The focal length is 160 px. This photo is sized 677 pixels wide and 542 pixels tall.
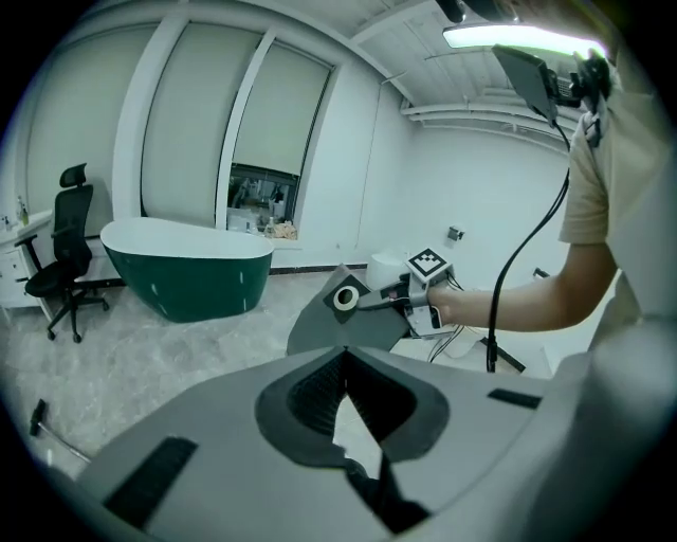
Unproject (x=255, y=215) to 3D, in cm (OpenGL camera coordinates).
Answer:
(-97.2, 61.3, -162.2)

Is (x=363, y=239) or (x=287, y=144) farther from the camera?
(x=363, y=239)

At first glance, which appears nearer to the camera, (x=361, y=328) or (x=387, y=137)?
(x=361, y=328)

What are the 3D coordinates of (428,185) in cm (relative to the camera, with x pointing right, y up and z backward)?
(122.1, 118.5, -194.2)

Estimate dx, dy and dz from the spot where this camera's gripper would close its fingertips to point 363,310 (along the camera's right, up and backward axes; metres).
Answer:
(0.036, -0.030, -0.211)

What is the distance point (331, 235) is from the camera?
2056 mm

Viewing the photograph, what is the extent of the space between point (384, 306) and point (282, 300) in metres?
1.355

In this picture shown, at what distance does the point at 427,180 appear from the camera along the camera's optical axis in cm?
193.8

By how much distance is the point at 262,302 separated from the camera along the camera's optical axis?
1.354m

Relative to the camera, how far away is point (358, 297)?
350 mm

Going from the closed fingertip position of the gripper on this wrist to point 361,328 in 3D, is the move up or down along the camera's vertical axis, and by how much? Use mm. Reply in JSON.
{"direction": "down", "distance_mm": 61}

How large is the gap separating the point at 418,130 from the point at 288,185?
7.171 ft

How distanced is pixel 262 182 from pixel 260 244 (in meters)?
0.755

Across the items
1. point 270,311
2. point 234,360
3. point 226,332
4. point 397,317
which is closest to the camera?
point 397,317

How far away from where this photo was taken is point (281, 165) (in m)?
1.482

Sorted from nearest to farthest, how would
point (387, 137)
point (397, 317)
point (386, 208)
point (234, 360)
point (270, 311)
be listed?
point (397, 317), point (234, 360), point (270, 311), point (387, 137), point (386, 208)

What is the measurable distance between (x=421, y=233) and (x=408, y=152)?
1.317 m

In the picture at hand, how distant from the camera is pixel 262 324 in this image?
3.732 feet

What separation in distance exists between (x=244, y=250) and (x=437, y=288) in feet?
4.910

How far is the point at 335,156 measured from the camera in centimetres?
157.1

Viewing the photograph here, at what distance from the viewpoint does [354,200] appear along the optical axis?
6.551 feet

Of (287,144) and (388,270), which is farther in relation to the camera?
(388,270)

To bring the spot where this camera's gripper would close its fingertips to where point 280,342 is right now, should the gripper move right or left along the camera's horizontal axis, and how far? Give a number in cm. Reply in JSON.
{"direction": "left", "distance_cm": 44.4}

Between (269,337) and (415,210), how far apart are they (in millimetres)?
2363

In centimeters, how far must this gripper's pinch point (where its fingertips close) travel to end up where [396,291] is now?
20.1

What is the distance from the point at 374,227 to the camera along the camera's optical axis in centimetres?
241.1

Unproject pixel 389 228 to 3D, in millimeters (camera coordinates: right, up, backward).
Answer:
(768, 674, -2477)
